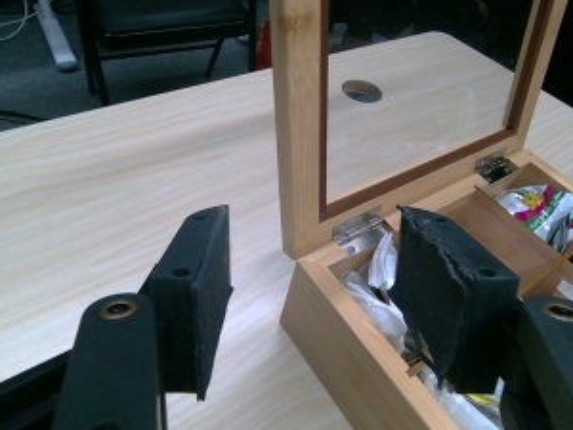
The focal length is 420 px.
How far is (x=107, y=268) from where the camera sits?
0.294 metres

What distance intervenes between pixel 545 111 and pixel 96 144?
0.527m

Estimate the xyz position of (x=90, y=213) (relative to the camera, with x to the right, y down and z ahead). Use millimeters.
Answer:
(-155, -1, 324)

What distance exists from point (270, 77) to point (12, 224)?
0.315 m

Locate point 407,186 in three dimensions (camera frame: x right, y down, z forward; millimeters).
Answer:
(77, -18, 265)

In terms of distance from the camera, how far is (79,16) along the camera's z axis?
1.002 m

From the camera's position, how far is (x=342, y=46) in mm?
190

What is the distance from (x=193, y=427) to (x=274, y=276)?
0.116 meters

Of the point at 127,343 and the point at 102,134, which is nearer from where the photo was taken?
the point at 127,343

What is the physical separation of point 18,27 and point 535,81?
1991 millimetres

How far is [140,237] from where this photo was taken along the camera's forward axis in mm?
315

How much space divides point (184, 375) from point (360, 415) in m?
0.186

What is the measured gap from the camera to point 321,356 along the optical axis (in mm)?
246

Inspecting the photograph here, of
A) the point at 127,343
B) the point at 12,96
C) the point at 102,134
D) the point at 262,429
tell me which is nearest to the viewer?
the point at 127,343

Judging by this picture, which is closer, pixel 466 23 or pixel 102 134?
pixel 466 23

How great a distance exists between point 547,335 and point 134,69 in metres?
1.736

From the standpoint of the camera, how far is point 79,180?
1.133ft

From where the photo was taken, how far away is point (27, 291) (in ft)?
0.898

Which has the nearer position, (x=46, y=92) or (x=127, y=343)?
(x=127, y=343)

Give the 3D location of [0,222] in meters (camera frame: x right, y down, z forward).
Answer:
(-0.215, 0.006, 0.307)

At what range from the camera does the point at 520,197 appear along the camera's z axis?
0.315 metres

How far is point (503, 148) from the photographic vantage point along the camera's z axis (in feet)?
1.037

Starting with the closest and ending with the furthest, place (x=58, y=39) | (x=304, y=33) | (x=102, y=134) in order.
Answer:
1. (x=304, y=33)
2. (x=102, y=134)
3. (x=58, y=39)
